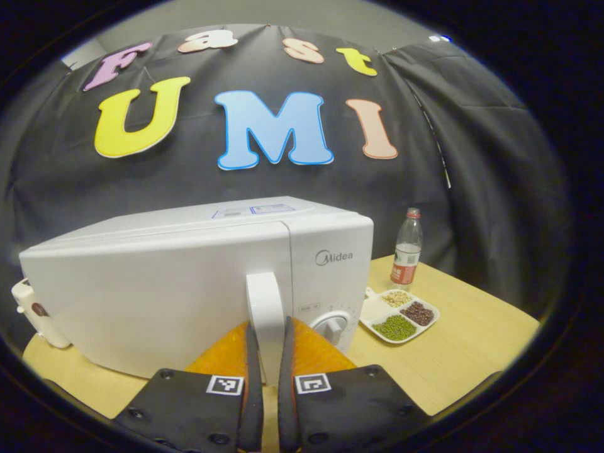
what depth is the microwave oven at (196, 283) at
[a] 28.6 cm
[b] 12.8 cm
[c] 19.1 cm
[b] 12.8 cm
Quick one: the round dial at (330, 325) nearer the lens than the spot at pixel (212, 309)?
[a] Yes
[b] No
[b] No
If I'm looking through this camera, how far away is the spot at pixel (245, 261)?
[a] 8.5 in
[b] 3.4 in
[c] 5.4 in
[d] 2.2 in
[c] 5.4 in
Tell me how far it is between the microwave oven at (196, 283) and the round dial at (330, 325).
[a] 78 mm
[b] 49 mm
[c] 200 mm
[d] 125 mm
[d] 125 mm
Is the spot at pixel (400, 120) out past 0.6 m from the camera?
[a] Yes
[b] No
[a] Yes
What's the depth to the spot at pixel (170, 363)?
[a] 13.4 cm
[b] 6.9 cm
[a] 13.4 cm
